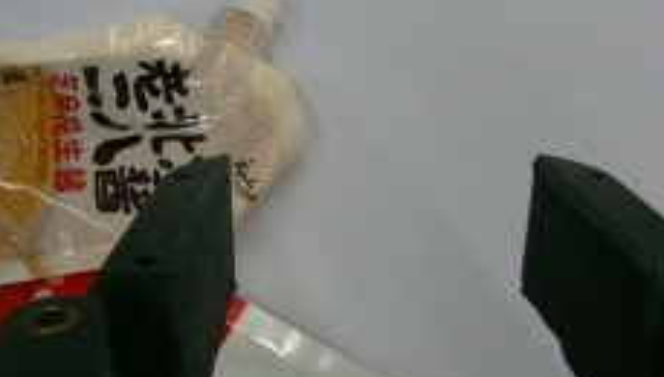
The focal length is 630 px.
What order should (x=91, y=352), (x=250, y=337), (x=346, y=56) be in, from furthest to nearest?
(x=346, y=56) > (x=250, y=337) > (x=91, y=352)

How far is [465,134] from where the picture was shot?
0.741ft

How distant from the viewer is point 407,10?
244 mm

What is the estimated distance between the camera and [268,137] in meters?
0.199

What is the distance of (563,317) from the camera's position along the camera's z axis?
0.289 ft

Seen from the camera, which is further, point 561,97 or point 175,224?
point 561,97

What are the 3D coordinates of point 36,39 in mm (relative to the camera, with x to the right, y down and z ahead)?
(-104, -52, 217)

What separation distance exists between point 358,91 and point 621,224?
15.6 cm

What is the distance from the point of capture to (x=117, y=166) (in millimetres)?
185

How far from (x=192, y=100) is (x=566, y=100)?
5.44 inches

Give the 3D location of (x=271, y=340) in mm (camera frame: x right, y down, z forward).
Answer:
(-18, 44, 185)

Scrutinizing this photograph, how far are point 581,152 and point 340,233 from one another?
9.5 cm

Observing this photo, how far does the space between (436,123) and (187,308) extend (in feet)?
0.541

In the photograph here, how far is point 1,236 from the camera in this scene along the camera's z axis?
16.9 centimetres

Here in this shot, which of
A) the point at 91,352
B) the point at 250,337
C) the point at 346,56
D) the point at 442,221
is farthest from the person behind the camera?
the point at 346,56

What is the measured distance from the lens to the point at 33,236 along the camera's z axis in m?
0.170

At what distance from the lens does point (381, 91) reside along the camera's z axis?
22.8 centimetres

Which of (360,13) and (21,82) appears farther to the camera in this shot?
(360,13)

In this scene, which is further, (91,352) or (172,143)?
(172,143)

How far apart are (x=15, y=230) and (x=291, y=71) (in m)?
0.105

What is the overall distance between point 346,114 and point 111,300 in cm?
16.1

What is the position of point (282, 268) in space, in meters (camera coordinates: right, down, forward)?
(-0.015, 0.025, 0.198)

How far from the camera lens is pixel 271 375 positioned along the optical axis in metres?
0.179
